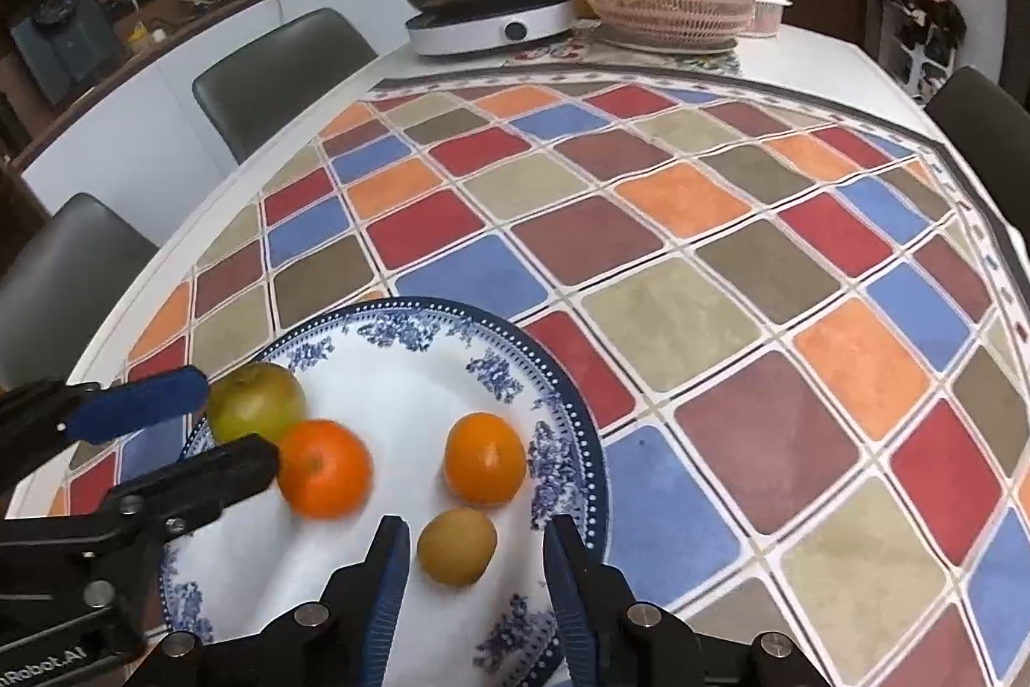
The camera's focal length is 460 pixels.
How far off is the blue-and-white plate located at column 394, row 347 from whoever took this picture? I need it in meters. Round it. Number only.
0.22
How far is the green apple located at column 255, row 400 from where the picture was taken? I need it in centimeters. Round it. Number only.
18
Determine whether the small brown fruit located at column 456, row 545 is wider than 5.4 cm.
no
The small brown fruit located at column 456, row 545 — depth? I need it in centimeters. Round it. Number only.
14
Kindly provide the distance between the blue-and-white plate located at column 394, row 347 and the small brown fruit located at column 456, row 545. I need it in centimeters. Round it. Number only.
11
